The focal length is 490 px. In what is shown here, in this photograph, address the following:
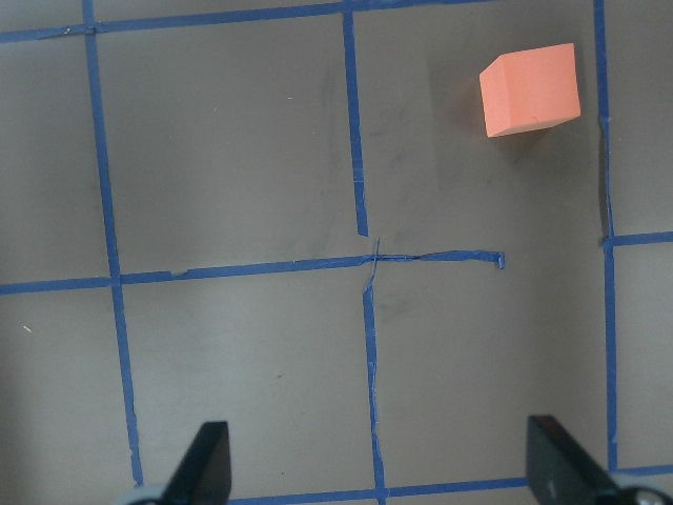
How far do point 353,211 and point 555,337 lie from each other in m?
0.235

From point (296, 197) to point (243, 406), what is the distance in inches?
8.48

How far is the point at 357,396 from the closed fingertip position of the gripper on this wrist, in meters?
0.338

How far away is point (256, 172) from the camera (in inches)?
18.46

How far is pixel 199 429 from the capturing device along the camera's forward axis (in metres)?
0.489

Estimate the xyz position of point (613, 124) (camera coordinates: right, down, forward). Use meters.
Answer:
(0.263, -0.124, 0.465)

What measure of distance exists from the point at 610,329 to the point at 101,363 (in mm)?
506

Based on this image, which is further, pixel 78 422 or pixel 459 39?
pixel 78 422

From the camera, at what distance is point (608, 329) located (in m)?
0.482

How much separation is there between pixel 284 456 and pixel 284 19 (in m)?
0.426

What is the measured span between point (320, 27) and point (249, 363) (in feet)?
1.082

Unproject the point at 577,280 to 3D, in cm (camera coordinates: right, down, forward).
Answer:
(23.5, 2.5, 47.8)

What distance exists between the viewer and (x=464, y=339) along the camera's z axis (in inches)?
19.02

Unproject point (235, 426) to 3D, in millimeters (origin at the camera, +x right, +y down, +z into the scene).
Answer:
(-104, 173, 491)

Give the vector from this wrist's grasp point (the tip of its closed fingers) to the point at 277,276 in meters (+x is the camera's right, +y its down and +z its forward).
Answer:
(-0.072, -0.036, 0.317)

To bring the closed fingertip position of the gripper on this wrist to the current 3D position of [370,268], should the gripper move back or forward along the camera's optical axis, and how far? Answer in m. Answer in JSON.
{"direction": "forward", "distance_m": 0.317}

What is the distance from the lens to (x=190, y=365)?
1.594 ft

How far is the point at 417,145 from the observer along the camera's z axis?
46.7 centimetres

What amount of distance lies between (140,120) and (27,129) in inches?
4.30

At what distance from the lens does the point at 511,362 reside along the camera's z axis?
485 millimetres

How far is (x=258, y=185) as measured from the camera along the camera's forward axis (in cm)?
47.0

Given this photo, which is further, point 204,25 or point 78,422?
point 78,422

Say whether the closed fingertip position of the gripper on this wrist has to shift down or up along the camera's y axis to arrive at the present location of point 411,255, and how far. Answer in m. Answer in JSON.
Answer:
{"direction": "up", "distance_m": 0.057}

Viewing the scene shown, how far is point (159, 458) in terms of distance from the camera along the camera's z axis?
49.4 centimetres
